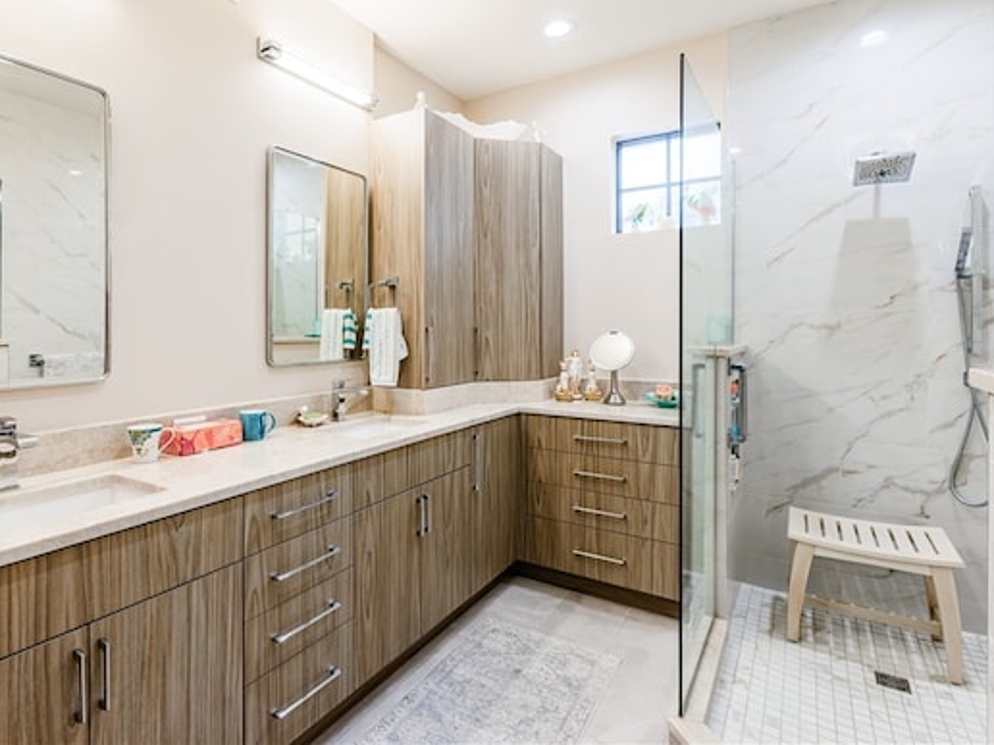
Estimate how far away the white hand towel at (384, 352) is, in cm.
267.0
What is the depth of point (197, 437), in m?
1.913
